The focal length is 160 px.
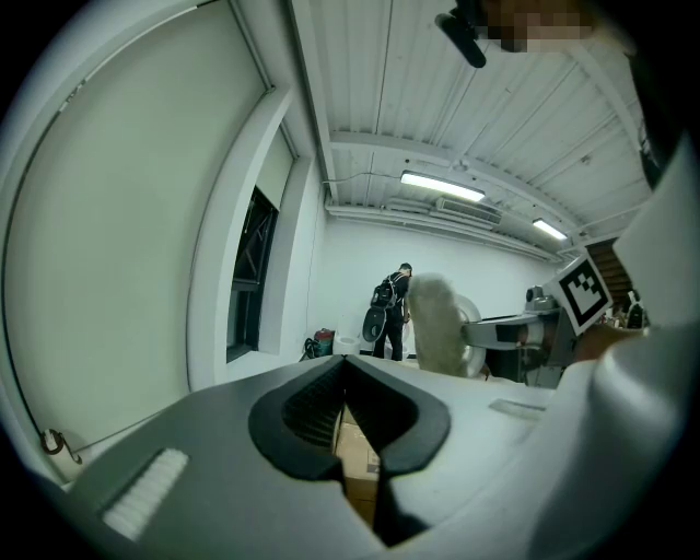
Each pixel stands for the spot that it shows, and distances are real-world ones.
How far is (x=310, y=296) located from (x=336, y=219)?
1.638 m

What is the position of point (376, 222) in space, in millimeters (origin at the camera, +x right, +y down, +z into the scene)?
(573, -1101, 3119)

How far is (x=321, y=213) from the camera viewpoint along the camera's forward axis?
2.519 metres

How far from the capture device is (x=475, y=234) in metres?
2.735

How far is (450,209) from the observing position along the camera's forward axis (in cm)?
242.4

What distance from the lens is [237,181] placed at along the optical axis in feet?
2.322

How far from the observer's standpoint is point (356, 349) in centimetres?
235.8

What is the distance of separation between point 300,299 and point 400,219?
2180mm

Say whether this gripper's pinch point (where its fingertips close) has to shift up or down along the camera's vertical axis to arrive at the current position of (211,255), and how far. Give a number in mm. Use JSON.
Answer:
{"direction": "up", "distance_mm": 167}

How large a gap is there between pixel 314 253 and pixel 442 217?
2.324 meters

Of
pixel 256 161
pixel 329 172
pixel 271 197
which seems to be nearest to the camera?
pixel 256 161

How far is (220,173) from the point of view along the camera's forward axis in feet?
2.306

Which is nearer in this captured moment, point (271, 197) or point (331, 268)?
point (271, 197)

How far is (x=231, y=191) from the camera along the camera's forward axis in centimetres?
70.1

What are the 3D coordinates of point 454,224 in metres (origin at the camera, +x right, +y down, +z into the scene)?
(1.971, -0.995, 2.663)

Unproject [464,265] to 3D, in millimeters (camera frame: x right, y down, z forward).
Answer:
(2537, -290, 3155)

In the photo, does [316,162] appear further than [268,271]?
Yes

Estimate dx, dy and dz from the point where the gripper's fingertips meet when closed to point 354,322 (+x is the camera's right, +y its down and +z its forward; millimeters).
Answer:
(114, 675, 2590)

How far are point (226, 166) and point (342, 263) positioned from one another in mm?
2466

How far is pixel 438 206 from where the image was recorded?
8.156ft

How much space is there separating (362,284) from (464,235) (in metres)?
2.534

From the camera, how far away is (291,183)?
1612 mm

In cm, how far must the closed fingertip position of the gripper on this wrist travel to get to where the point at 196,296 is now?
93.5

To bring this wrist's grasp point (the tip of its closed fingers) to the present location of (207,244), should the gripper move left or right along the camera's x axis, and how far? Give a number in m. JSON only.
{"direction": "left", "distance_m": 0.711}

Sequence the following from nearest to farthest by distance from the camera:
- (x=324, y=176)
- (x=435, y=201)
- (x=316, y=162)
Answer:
1. (x=316, y=162)
2. (x=324, y=176)
3. (x=435, y=201)

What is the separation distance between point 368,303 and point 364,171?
2239 mm
